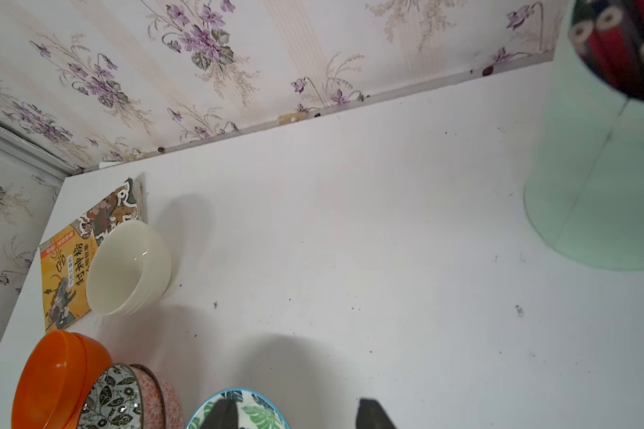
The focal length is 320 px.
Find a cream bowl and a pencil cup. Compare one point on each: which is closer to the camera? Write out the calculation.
Cream bowl: pixel (127, 266), depth ~ 44.3 cm
Pencil cup: pixel (631, 157), depth ~ 13.2 cm
Compare the depths: 13.2 < 44.3
Closer to the camera: pencil cup
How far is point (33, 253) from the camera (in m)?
0.695
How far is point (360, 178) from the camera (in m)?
0.341
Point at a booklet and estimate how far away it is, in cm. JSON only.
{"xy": [68, 266], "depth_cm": 54.6}
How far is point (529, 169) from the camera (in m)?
0.267
